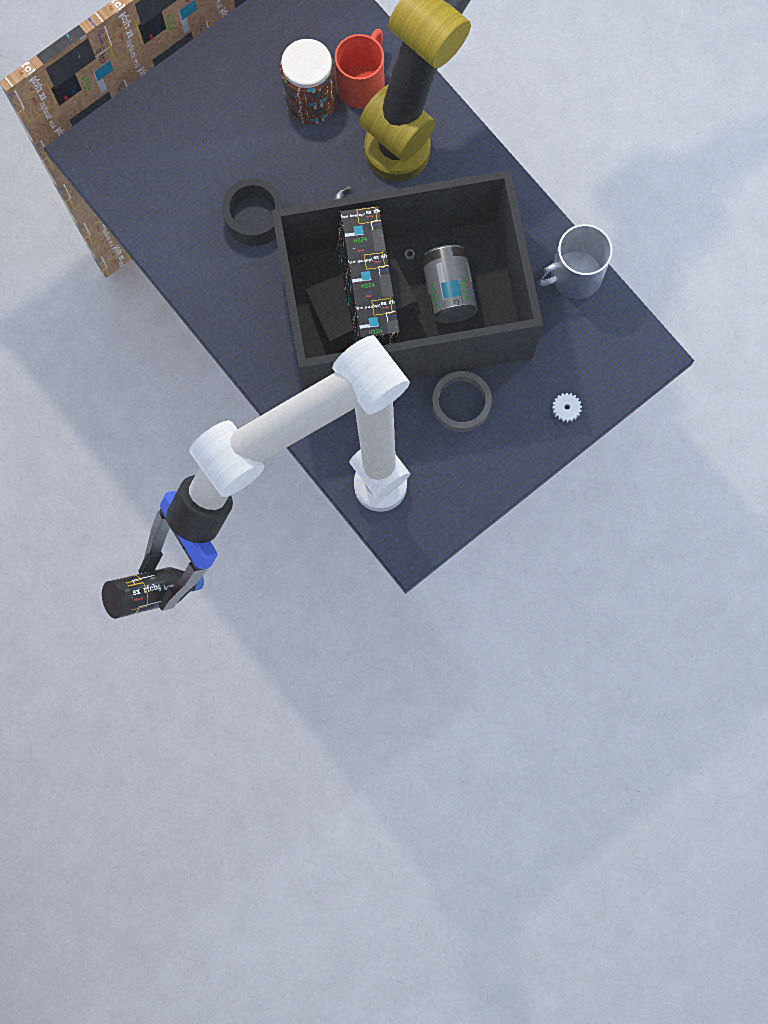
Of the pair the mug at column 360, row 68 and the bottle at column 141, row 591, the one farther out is the mug.
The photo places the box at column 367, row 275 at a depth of 2.28m.
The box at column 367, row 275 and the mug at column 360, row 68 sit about 0.48m from each other.
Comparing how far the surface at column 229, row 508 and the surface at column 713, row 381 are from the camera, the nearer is the surface at column 229, row 508.
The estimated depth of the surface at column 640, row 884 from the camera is 2.87m.
